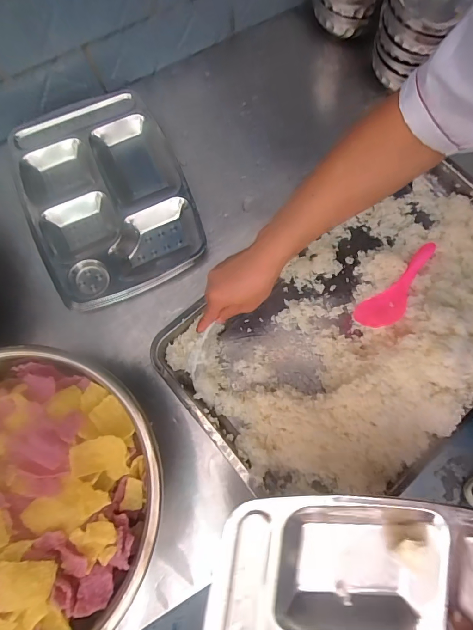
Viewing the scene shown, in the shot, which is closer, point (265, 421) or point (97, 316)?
point (265, 421)

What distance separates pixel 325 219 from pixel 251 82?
486 millimetres

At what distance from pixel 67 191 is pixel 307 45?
1.855 feet

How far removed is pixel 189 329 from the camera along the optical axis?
58.6cm

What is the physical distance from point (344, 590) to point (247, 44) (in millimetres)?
894

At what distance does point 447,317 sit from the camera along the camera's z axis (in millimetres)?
509

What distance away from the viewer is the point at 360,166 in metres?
0.34

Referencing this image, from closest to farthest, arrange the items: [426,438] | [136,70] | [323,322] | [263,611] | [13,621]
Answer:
[263,611] < [13,621] < [426,438] < [323,322] < [136,70]

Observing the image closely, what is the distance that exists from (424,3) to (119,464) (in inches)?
30.61

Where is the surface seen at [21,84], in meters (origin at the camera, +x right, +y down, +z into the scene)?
(-0.352, -0.379, 0.595)

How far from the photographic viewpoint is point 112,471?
44.9cm

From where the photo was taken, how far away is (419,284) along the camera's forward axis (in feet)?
1.84

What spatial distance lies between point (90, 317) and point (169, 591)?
16.56 inches

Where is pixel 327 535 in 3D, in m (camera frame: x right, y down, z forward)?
(0.098, 0.236, 0.398)

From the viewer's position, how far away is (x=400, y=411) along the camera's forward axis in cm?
49.3

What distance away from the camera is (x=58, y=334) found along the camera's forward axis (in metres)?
0.62

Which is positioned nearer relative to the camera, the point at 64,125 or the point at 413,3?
the point at 413,3

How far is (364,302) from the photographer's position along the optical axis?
1.899ft

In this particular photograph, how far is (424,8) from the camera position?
516mm

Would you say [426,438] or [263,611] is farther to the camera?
[426,438]

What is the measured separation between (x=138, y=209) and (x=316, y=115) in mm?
403

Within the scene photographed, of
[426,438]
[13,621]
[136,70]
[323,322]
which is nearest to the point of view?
[13,621]

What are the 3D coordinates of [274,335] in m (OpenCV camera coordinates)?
(0.064, 0.033, 0.604)
